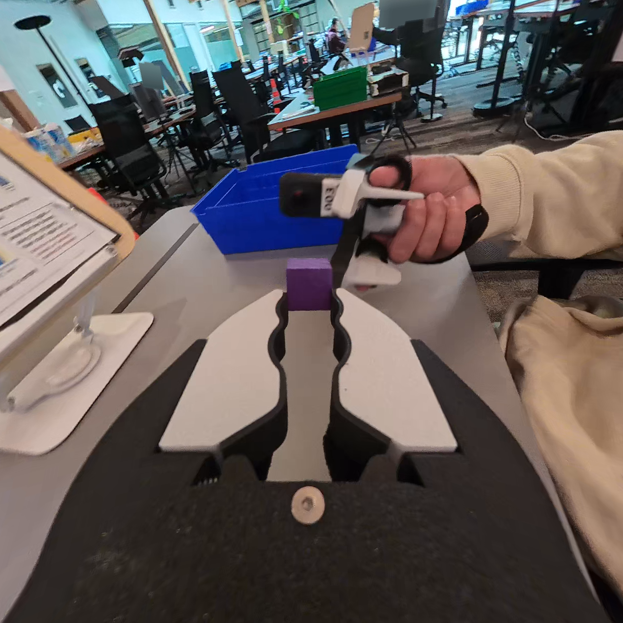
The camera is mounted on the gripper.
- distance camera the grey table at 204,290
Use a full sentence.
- The grey table at 204,290 lies at roughly 49.3 cm from the camera.
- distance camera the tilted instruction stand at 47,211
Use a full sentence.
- The tilted instruction stand at 47,211 lies at roughly 34.4 cm from the camera.
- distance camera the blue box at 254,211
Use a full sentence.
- The blue box at 254,211 lies at roughly 47.2 cm from the camera.
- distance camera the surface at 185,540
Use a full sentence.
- The surface at 185,540 lies at roughly 4.5 cm from the camera.
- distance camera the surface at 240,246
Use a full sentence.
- The surface at 240,246 lies at roughly 54.1 cm from the camera.
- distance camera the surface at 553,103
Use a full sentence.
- The surface at 553,103 lies at roughly 268.3 cm from the camera.
